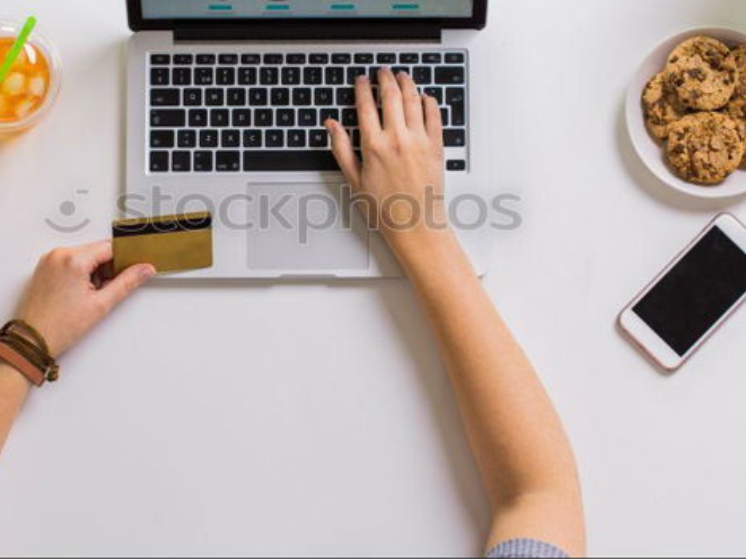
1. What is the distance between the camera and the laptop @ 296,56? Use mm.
1187 millimeters
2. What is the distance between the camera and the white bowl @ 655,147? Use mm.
1181 millimeters
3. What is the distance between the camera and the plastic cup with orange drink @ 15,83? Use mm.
1187 millimeters
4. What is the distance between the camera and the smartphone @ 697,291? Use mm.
1168 millimeters
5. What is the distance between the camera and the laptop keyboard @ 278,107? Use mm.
1186 millimeters
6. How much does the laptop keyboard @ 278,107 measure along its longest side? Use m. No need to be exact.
0.27 meters
